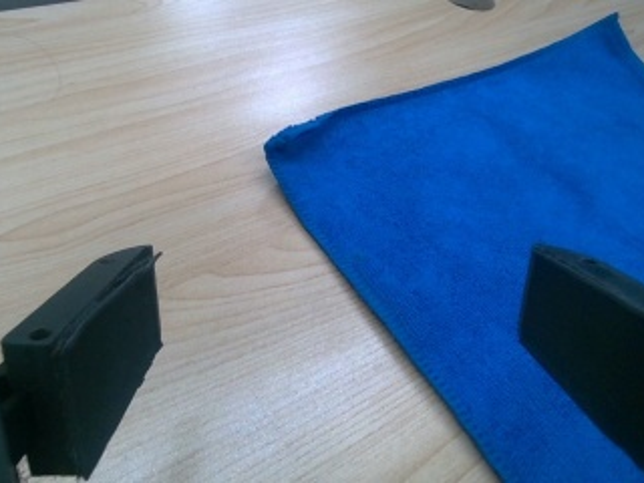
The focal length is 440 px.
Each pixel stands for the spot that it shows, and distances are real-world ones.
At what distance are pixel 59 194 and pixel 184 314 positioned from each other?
85 millimetres

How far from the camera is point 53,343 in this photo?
0.199ft

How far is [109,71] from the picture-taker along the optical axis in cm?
24.5

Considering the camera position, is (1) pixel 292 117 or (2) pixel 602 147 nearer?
(1) pixel 292 117

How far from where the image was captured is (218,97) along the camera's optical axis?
24.8 cm

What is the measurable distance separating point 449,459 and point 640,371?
9.9cm

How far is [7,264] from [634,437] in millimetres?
199

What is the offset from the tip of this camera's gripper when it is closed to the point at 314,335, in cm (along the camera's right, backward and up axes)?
(-0.5, -5.8, -2.9)

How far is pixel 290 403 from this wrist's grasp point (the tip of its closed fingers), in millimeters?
66

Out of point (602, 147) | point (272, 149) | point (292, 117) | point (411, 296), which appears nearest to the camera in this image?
point (411, 296)

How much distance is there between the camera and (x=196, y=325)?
0.542ft

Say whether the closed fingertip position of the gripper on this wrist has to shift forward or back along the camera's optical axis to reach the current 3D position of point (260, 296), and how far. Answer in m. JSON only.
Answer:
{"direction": "forward", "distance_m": 0.064}

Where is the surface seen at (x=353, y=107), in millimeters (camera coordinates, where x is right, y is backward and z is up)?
(17, -248, 75)

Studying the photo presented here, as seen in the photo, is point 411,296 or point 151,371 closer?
point 151,371

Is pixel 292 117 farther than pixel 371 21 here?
No

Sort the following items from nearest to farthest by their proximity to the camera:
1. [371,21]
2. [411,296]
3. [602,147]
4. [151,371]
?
[151,371] → [411,296] → [602,147] → [371,21]

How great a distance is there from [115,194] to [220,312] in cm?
7.8

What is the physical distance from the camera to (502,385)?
0.170 meters

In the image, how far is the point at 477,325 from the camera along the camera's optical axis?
0.185 m

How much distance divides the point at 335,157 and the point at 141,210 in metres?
0.100

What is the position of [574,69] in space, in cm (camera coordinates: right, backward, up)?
(18.2, -32.7, 12.5)

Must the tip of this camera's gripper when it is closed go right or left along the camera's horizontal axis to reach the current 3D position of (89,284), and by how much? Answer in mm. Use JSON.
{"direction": "left", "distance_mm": 44}

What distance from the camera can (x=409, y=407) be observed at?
0.532 ft

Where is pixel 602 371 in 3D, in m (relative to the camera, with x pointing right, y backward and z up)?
(0.049, -0.080, -0.023)

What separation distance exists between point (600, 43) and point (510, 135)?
0.148 metres

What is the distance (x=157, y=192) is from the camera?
200mm

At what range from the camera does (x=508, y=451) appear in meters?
0.156
